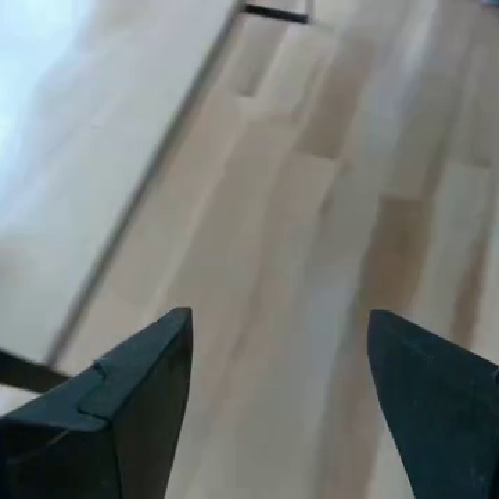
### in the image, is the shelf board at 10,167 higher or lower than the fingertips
higher

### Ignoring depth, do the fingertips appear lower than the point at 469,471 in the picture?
no

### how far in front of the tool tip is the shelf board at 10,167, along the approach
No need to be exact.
0.13 m

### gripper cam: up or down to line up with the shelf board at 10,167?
up

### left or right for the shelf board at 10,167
left

